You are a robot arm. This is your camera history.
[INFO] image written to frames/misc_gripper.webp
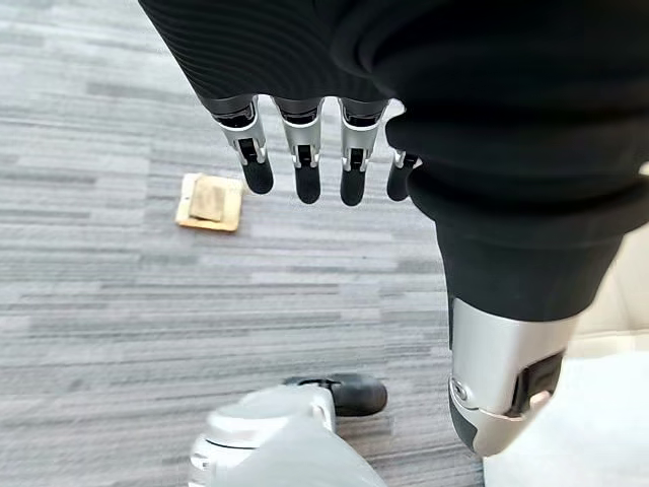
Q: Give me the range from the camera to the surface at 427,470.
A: I'd estimate 59.1 cm.
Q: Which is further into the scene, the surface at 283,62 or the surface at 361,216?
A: The farther one is the surface at 361,216.
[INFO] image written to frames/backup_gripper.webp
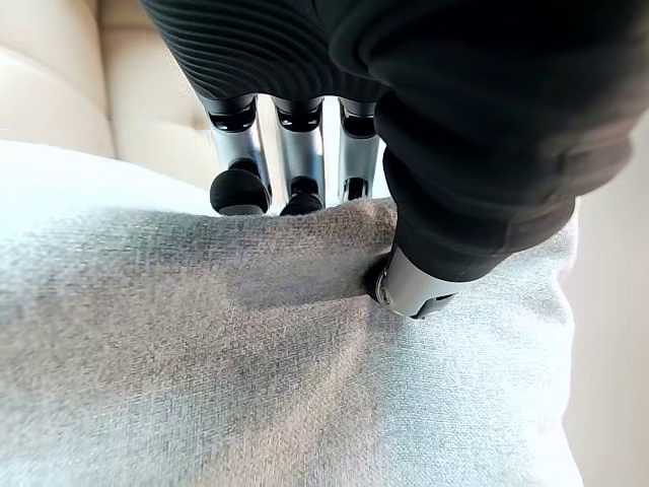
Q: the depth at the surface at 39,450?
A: Roughly 8.9 cm from the viewpoint.
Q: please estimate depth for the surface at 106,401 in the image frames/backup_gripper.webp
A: Depth: 9.7 cm.
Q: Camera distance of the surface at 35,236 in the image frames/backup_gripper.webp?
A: Close to 9.6 cm.
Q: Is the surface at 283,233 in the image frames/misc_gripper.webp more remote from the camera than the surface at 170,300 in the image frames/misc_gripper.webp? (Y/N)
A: Y
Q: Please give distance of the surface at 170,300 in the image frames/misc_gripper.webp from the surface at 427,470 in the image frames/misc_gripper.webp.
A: They're about 56.4 cm apart.
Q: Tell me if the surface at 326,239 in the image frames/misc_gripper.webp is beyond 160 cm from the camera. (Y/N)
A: N
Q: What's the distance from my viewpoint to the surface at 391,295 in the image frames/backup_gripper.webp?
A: That's 9.9 cm.
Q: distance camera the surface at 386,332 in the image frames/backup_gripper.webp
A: That's 11.7 cm.
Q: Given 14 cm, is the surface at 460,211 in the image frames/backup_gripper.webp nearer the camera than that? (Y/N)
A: Y
